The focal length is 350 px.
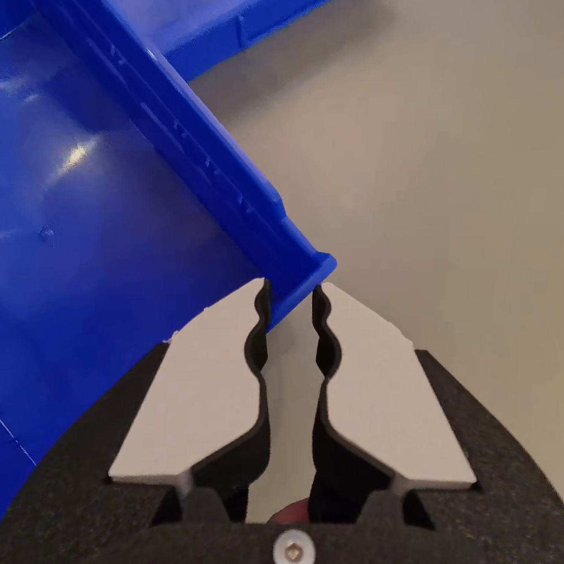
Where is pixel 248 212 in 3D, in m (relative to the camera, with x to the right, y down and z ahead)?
(-0.016, -0.033, 0.176)

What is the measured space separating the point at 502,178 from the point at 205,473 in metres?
0.281

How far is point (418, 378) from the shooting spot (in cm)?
8.1

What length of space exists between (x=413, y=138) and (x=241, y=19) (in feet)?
0.442

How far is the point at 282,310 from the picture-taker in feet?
0.477

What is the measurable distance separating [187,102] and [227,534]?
0.159 m

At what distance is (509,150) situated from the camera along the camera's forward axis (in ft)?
0.846

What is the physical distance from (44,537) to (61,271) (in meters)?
0.220

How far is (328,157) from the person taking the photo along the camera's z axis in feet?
0.833

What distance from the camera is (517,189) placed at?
9.93 inches

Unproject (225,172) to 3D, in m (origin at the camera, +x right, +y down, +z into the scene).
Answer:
(-0.026, -0.050, 0.170)

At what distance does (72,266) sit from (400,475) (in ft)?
0.799

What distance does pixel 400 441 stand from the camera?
6.6 centimetres

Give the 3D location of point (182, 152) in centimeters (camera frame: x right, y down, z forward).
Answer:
(-5.5, -7.0, 20.1)

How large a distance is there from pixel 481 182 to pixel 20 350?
334 mm

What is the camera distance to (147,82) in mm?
180

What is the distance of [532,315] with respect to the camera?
9.24 inches

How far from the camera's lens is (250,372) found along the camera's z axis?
0.271 feet
